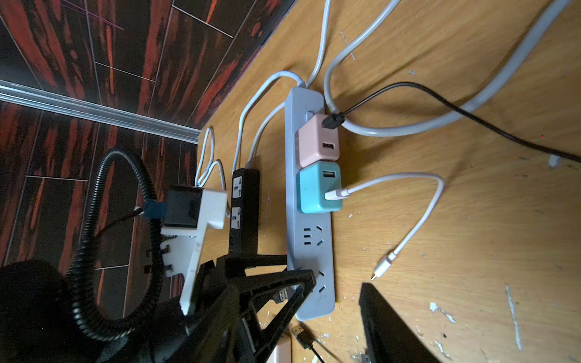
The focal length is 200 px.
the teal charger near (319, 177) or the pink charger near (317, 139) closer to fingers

The teal charger is the nearer one.

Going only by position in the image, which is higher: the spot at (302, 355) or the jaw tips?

The jaw tips are higher in the image.

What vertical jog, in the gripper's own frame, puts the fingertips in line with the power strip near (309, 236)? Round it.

For the arm to point straight at the power strip near (309, 236), its up/down shift in the end effector's frame is 5 cm down.

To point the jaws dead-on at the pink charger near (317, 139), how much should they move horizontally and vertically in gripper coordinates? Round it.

It's 2 cm to the right and 4 cm up in the gripper's frame.

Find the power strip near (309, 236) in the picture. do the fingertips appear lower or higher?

The fingertips are lower in the picture.

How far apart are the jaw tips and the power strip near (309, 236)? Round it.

Looks like 11 cm.

